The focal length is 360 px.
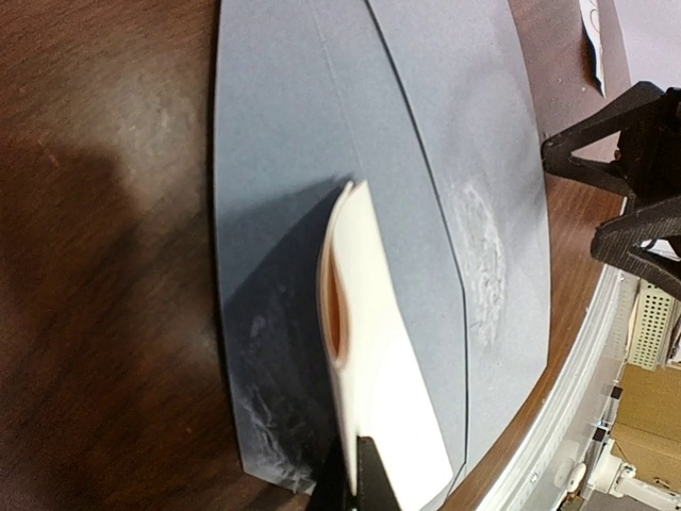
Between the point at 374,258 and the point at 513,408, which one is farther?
the point at 513,408

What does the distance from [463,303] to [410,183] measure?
5.0 cm

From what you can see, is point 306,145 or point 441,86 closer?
point 306,145

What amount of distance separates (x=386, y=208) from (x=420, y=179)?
0.016 metres

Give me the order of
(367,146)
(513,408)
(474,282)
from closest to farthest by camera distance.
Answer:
(367,146)
(474,282)
(513,408)

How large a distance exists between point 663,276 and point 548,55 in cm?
12.9

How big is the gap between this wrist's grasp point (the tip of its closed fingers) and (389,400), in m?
0.019

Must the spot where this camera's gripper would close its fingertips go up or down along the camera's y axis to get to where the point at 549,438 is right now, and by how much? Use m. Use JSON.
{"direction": "down", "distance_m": 0.099}

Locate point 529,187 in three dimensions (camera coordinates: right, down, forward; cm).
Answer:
(8.1, -3.5, 14.6)

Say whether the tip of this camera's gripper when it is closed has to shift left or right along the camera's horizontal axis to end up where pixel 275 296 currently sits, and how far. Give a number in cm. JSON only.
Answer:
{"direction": "left", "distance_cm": 1.7}

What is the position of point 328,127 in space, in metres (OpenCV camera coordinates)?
(-0.005, -0.031, 0.075)

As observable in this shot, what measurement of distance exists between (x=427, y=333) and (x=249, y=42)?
93mm

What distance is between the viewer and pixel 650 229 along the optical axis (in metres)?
0.097

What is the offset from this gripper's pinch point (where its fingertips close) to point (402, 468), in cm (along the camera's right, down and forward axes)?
(1.8, 1.9, 2.0)

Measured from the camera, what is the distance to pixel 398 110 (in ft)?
0.289

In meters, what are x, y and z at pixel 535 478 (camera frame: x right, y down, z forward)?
(0.176, 0.201, 0.268)

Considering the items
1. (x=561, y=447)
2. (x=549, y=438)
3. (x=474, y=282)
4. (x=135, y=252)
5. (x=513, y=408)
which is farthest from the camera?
(x=561, y=447)

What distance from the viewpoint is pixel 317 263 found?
0.080 m

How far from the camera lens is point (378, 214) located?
88 mm

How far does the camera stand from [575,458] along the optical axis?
0.452m

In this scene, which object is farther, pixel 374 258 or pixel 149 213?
pixel 374 258

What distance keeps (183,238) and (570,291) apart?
24.4cm

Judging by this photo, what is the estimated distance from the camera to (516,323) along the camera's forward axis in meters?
0.157

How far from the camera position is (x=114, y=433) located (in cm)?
5.5

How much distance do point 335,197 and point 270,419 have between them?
5.4 centimetres

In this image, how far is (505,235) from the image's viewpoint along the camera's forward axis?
5.32 inches

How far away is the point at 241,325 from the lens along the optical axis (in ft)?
0.231
